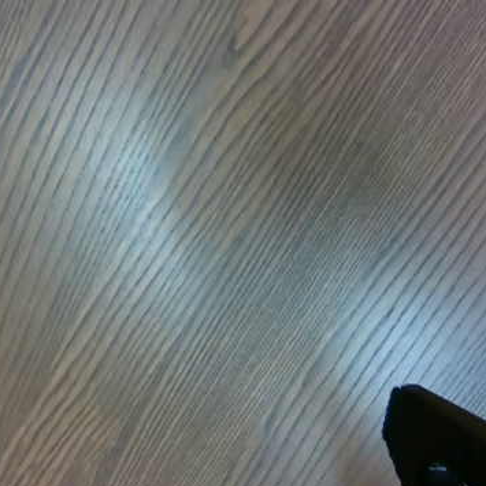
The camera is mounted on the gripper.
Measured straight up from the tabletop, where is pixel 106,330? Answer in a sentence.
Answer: Relative to the tabletop, the height of pixel 106,330 is 0.000 meters.
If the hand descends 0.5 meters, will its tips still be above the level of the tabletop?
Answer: no
